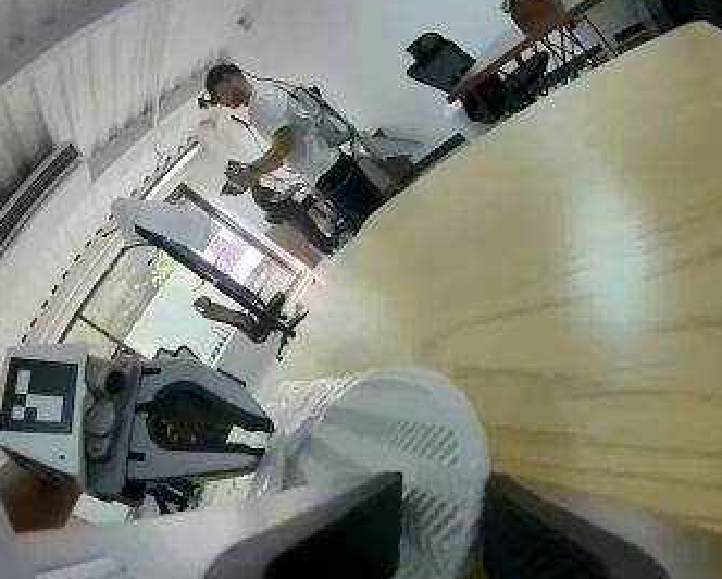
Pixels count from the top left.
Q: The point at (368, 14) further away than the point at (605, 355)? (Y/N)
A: Y.
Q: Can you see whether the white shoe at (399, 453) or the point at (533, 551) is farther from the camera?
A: The white shoe at (399, 453).
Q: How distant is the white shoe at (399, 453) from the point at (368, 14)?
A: 388.5 cm.
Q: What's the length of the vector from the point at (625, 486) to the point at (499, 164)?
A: 32.1 cm.
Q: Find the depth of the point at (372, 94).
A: 350.8 cm.
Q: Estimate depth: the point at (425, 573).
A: 8.6 cm.
